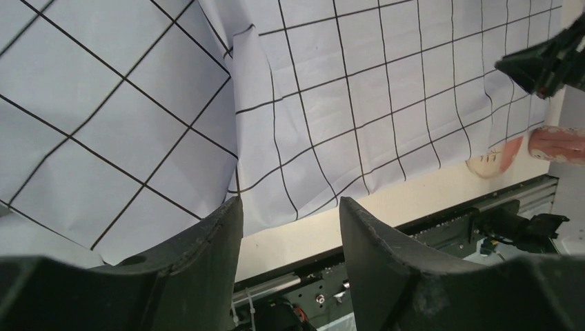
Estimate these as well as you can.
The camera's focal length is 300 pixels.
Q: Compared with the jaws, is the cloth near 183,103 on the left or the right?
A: left
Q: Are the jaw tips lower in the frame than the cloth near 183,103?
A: yes
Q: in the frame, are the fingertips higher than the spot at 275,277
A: yes
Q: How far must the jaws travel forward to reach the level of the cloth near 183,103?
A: approx. 7.8in
